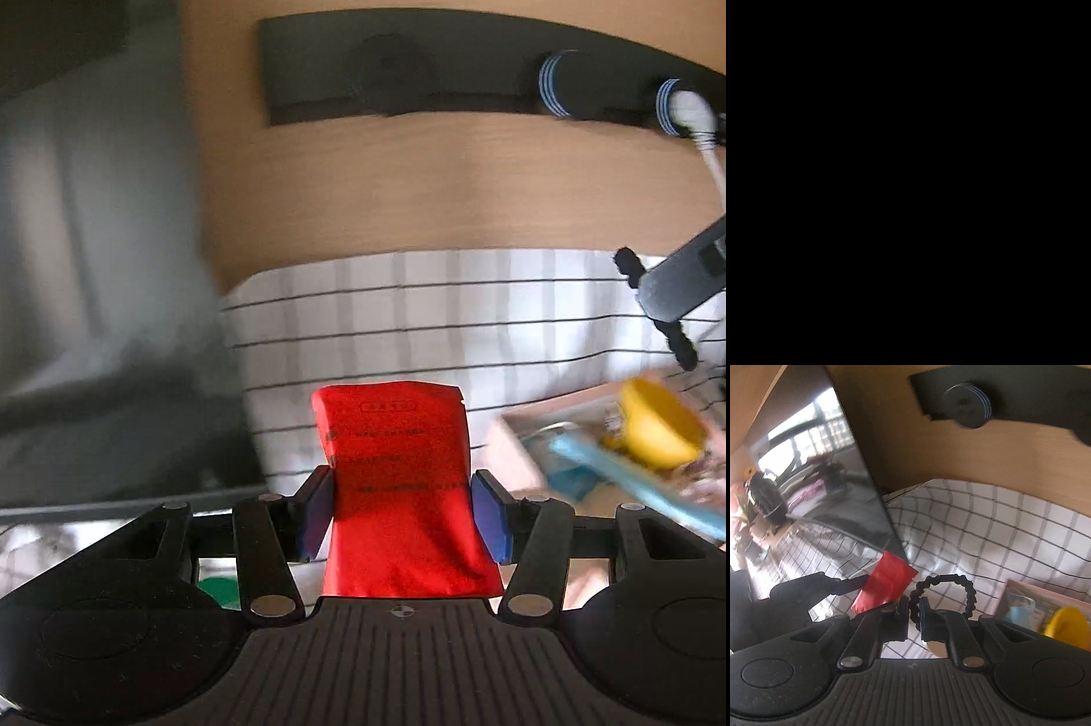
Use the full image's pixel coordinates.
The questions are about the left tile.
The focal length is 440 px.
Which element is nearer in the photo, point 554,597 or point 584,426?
point 554,597

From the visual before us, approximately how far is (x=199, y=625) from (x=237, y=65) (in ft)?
1.009

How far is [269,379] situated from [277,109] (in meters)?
0.208

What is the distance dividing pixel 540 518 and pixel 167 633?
0.247 ft

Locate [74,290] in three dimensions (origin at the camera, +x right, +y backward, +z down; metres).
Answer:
(-0.146, -0.184, -0.037)

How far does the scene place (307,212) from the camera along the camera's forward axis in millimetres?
312

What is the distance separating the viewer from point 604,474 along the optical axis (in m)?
0.291

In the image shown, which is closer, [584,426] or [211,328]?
[211,328]

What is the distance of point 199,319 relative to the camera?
0.203m

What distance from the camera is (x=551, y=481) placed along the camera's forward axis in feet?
1.037

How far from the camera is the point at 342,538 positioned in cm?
13.0

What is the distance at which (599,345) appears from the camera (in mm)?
399

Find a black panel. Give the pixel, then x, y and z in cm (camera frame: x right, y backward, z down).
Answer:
(458,58), at (6.2, -24.9, -21.5)

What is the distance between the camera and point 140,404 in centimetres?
22.4

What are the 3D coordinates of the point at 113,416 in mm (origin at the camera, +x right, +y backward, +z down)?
(-147, -226, 30)

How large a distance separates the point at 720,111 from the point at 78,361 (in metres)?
0.581

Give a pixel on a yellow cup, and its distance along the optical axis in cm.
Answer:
[660, 429], 28.8 cm

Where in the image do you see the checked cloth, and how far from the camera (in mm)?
(400, 327), 368 mm

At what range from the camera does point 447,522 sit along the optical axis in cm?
13.1

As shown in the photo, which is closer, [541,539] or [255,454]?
[541,539]
